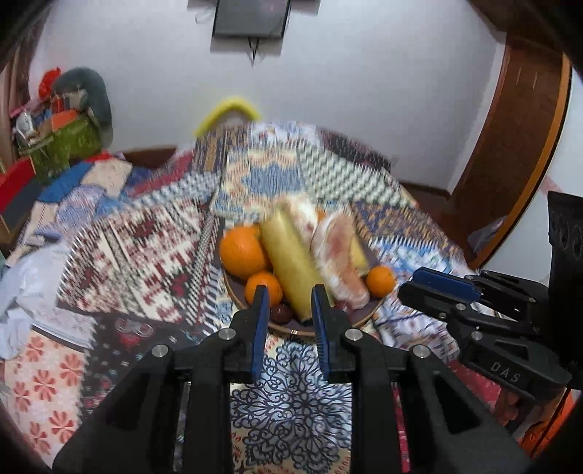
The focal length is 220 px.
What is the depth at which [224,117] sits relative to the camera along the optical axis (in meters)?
1.201

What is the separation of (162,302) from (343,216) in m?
0.205

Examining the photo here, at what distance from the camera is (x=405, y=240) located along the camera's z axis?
1.118 ft

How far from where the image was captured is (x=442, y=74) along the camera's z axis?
1.080 m

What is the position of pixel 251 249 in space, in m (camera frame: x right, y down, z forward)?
(-0.040, 0.014, 0.222)

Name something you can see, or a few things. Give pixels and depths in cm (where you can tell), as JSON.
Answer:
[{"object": "plastic-wrapped pinkish fruit", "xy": [340, 255], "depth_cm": 21.9}, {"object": "green basket", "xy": [69, 142]}, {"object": "long yellow-green fruit", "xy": [291, 262], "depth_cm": 19.8}]

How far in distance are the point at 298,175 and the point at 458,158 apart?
212.3 centimetres

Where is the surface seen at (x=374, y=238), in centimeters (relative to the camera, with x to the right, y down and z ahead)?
(12.8, 0.5, 33.1)

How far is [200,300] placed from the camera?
0.688ft

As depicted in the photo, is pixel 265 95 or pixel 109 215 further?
pixel 265 95

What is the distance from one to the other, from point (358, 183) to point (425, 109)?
1.493 m

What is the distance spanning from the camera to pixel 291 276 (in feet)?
0.644

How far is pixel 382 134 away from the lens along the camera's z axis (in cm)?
146.1

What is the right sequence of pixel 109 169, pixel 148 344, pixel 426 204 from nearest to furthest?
pixel 148 344 < pixel 109 169 < pixel 426 204

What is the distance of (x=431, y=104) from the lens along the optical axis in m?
1.276

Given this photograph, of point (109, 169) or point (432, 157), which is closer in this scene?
point (109, 169)

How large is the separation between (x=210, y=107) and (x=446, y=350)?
1492mm

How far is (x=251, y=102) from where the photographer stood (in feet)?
3.877
